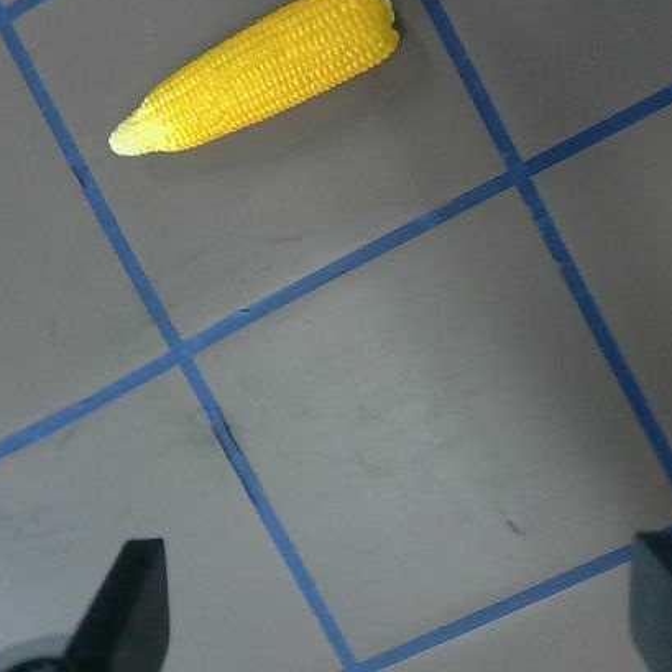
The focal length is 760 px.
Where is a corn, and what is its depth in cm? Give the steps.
Location: (331, 35)
Edge pixels: (110, 145), (390, 5)
Size in pixels = √((390 - 110)² + (145 - 5)²) = 313 px
Physical size ≈ 18.5 cm
Depth = focal length · physical size / size in pixels = 760 · 18.5 / 313 = 44.9 cm
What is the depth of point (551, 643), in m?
0.483
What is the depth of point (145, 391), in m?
0.496
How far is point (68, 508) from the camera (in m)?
0.509
